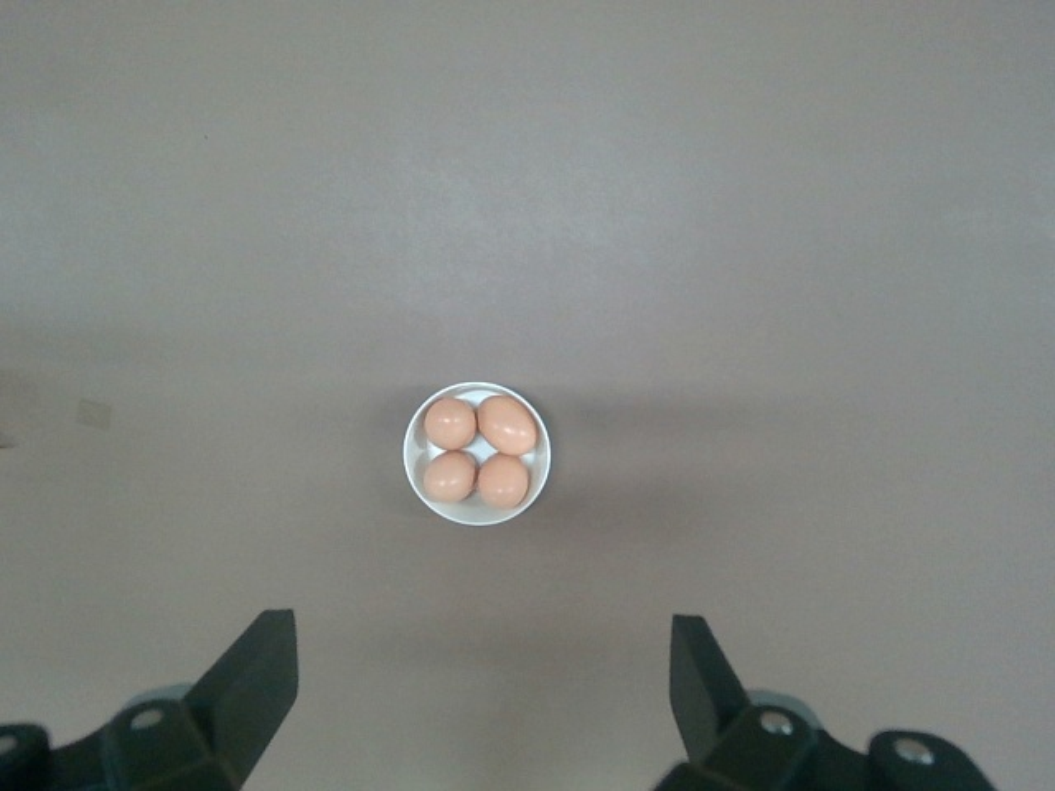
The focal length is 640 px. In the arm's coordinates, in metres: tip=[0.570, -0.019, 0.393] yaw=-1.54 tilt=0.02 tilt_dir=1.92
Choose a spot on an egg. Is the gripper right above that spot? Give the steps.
Egg: at (506, 424)
Spot straight below the gripper: (523, 417)
Offset right in the picture ≈ -0.013 m
Offset up in the picture ≈ -0.005 m
Picture right, in the arm's axes = (cos(yaw), sin(yaw)) = (cos(-1.54), sin(-1.54)) = (0.031, -1.000)
Picture up, in the arm's axes = (-sin(yaw), cos(yaw)) = (1.000, 0.031)
Move = offset right * picture right + offset up * picture up = -0.013 * (0.031, -1.000) + (-0.005) * (1.000, 0.031) = (-0.005, 0.013) m
Target = tip + move = (0.570, -0.019) + (-0.005, 0.013) = (0.565, -0.006) m
Distance to move = sqrt((-0.005)^2 + 0.013^2) = 0.014 m
Lined up (within 0.02 m)? 0.014 < 0.02, so yes
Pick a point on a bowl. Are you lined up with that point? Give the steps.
Bowl: at (473, 511)
Spot straight below the gripper: (523, 417)
Offset right in the picture ≈ -0.044 m
Offset up in the picture ≈ -0.081 m
Picture right, in the arm's axes = (cos(yaw), sin(yaw)) = (cos(-1.54), sin(-1.54)) = (0.031, -1.000)
Picture up, in the arm's axes = (-sin(yaw), cos(yaw)) = (1.000, 0.031)
Move = offset right * picture right + offset up * picture up = -0.044 * (0.031, -1.000) + (-0.081) * (1.000, 0.031) = (-0.082, 0.041) m
Target = tip + move = (0.570, -0.019) + (-0.082, 0.041) = (0.488, 0.022) m
Distance to move = sqrt((-0.082)^2 + 0.041^2) = 0.092 m
Lined up (within 0.02 m)? 0.092 >= 0.02, so no
